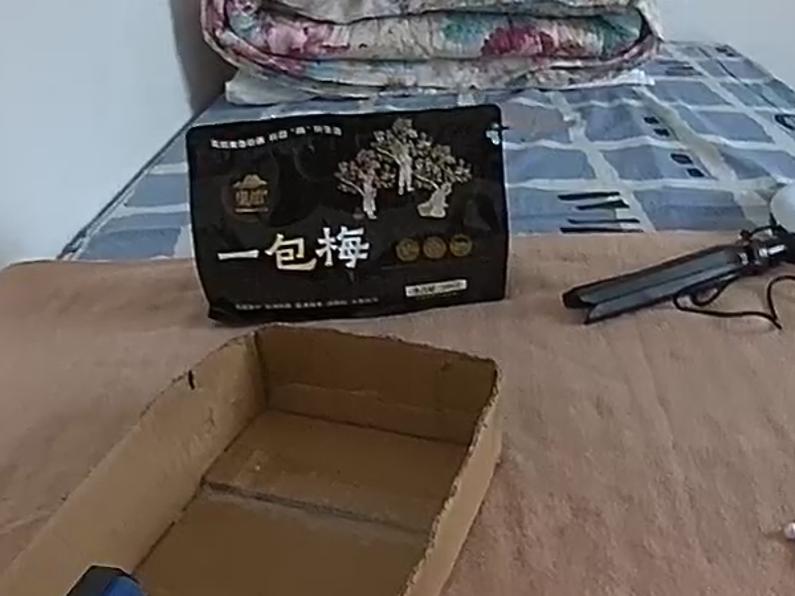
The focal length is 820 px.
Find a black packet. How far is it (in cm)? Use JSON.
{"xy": [321, 215], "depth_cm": 58.7}
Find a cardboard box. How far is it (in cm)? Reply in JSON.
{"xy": [290, 502], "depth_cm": 43.4}
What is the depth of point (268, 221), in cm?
58.1
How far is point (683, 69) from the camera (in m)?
1.408
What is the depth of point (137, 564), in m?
0.393
